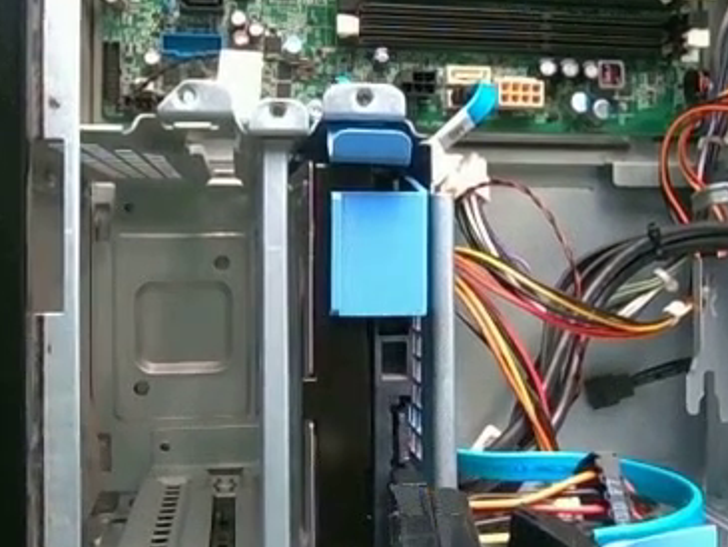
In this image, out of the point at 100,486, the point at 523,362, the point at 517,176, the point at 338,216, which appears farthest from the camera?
the point at 517,176

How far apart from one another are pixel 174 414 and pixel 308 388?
0.158 meters

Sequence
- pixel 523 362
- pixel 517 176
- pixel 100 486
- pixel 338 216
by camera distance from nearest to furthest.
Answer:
pixel 338 216
pixel 523 362
pixel 100 486
pixel 517 176

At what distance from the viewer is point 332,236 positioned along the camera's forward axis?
0.162 metres

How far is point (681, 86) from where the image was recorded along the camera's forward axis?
0.321 metres

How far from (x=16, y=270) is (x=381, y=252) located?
0.069 metres

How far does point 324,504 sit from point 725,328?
18.2 centimetres

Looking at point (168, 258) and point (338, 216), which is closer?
point (338, 216)

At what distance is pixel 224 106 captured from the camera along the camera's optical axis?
157 millimetres

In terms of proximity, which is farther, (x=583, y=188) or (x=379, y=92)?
(x=583, y=188)

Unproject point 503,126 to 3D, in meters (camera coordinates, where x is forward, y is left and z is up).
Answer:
(0.314, -0.056, 0.059)

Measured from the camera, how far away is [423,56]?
30.2 cm

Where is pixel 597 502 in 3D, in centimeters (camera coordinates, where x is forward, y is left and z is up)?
(17.6, -5.1, -5.0)

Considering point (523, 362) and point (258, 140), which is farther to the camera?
point (523, 362)

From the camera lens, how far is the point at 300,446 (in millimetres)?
170

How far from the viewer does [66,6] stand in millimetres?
143

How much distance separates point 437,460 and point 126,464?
6.80 inches

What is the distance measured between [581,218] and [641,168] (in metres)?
0.032

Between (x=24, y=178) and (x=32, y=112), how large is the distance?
0.040 feet

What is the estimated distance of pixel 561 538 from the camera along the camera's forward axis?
135 mm

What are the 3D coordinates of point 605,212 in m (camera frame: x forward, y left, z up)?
(0.331, -0.102, 0.026)

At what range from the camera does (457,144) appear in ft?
1.043

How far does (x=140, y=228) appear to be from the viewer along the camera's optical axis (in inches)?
12.01
